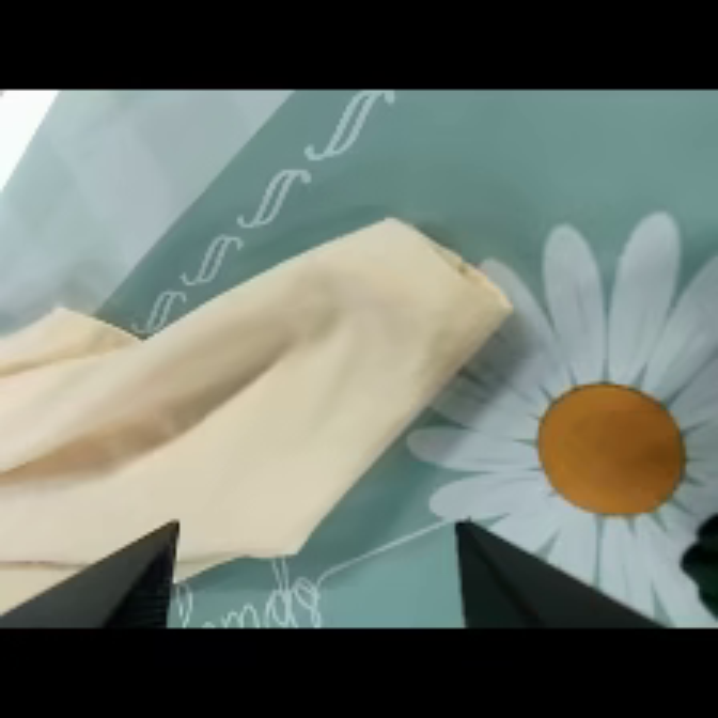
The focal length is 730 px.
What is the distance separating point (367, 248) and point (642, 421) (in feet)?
0.294

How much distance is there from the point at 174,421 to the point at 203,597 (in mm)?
91

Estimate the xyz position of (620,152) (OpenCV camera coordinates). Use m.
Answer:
(0.073, -0.059, 0.175)

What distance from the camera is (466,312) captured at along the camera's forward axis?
0.205m

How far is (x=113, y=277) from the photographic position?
0.941ft

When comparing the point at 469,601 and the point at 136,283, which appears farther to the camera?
the point at 136,283

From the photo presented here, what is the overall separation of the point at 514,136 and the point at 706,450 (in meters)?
0.093

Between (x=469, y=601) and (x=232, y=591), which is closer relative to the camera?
(x=469, y=601)

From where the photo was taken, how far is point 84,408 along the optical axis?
0.980 feet

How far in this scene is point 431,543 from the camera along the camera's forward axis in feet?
0.795

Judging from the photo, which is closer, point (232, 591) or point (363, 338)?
point (363, 338)

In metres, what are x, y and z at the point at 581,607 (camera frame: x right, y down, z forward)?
(0.051, 0.040, 0.140)

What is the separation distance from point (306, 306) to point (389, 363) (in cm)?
3.2

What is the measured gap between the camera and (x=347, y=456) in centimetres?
24.5

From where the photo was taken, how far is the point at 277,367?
248 mm

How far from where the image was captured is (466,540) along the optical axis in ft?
0.608

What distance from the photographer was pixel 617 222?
0.181 metres

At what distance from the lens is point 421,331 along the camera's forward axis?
21.4 cm

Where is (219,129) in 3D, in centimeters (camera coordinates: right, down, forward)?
(-3.0, -8.7, 23.6)

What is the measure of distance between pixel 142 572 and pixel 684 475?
0.138 metres

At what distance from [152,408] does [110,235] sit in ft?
0.222
